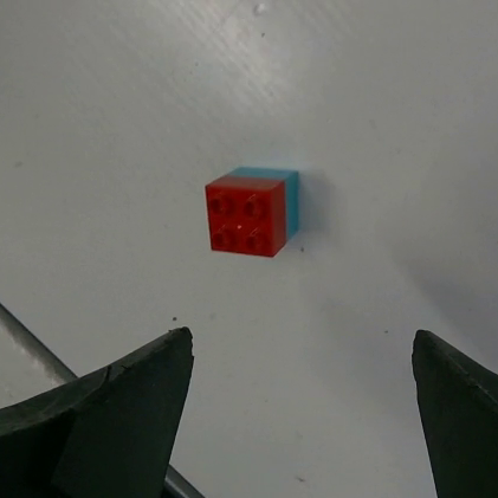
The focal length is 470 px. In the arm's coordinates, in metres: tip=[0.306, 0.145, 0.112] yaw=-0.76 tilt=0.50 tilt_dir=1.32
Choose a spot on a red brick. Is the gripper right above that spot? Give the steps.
Red brick: at (245, 217)
Where the gripper would land: (359, 237)
Error right in the image ≈ -0.044 m
Error up in the image ≈ 0.019 m
Image right, in the arm's axes = (cos(yaw), sin(yaw)) = (cos(-0.76), sin(-0.76)) = (0.725, -0.689)
Image up, in the arm's axes = (-sin(yaw), cos(yaw)) = (0.689, 0.725)
Move = error right × image right + error up × image up = -0.044 × (0.725, -0.689) + 0.019 × (0.689, 0.725) = (-0.019, 0.044) m
Goal = tip + move = (0.306, 0.145) + (-0.019, 0.044) = (0.287, 0.189) m
Distance to move = √((-0.019)² + 0.044²) = 0.048 m
Lined up (within 0.02 m)? 0.048 ≥ 0.02, so no
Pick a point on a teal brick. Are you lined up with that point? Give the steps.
Teal brick: at (292, 201)
Where the gripper would land: (359, 237)
Error right in the image ≈ -0.032 m
Error up in the image ≈ 0.019 m
Image right, in the arm's axes = (cos(yaw), sin(yaw)) = (cos(-0.76), sin(-0.76)) = (0.725, -0.689)
Image up, in the arm's axes = (-sin(yaw), cos(yaw)) = (0.689, 0.725)
Move = error right × image right + error up × image up = -0.032 × (0.725, -0.689) + 0.019 × (0.689, 0.725) = (-0.010, 0.036) m
Goal = tip + move = (0.306, 0.145) + (-0.010, 0.036) = (0.296, 0.181) m
Distance to move = √((-0.010)² + 0.036²) = 0.037 m
Lined up (within 0.02 m)? 0.037 ≥ 0.02, so no
